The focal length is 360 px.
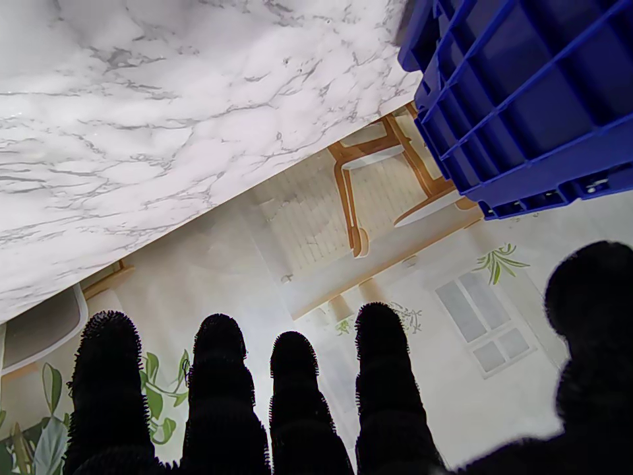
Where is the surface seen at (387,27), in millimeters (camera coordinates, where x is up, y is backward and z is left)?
(143, -247, -48)

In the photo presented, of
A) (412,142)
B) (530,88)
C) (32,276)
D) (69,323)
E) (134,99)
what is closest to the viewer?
(530,88)

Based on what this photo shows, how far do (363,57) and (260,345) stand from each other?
0.402 metres

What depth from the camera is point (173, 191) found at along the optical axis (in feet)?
1.111

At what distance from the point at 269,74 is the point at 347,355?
45.0cm

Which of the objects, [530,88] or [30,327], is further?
[30,327]

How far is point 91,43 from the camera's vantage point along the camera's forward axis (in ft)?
0.466

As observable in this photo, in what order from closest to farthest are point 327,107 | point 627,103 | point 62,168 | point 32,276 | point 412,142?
point 627,103, point 62,168, point 327,107, point 32,276, point 412,142

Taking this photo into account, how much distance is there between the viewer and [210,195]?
40.0cm

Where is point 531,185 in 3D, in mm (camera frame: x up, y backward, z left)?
(25, -179, -104)

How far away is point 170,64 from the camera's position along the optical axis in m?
0.177

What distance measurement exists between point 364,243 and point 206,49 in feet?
1.490

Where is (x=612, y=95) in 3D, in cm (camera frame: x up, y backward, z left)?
(4.2, -10.9, -8.8)

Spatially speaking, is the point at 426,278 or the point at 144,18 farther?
the point at 426,278

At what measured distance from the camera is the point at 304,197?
1.860ft

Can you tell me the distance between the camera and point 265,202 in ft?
1.787

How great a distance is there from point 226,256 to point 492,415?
0.466m

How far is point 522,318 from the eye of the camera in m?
0.582

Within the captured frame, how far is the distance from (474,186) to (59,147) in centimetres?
24.5

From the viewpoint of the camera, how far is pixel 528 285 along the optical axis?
0.596 m

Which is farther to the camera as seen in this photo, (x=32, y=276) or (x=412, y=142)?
(x=412, y=142)

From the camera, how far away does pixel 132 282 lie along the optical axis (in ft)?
1.652

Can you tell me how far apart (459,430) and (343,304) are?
9.95 inches
